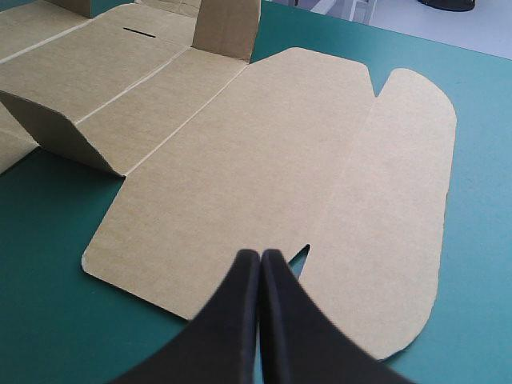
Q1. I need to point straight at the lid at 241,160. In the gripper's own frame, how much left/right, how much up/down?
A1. It's 0.017 m left and 0.058 m down.

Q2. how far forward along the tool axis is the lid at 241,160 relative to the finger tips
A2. Around 0.283 m to go.

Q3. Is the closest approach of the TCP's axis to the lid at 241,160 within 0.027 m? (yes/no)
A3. No

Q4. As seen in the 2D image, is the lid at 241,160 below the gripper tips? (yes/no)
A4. No.

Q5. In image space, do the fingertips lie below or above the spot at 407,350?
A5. The fingertips appear above the spot at 407,350 in the image.

